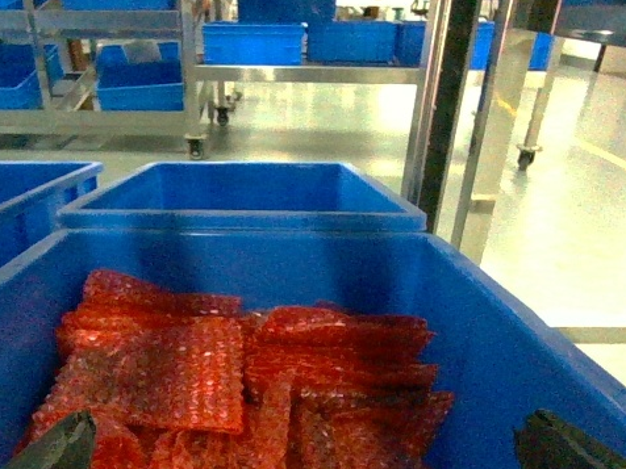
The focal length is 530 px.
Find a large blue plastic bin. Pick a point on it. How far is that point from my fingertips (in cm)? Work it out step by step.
Where the fingertips would meet: at (300, 427), depth ≈ 10.1 cm
Large blue plastic bin: at (313, 197), depth ≈ 92.9 cm
Forward = object depth - fingertip depth = 92.9 - 10.1 = 82.8 cm
Right of the fingertips ≈ 9.6 cm
Down from the fingertips ≈ -21.8 cm
Distance = sqrt(forward^2 + right^2 + down^2) = sqrt(82.8^2 + 9.6^2 + (-21.8)^2) = 86.2 cm
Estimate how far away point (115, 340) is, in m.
0.418
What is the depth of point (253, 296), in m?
0.511
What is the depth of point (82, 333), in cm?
42.0
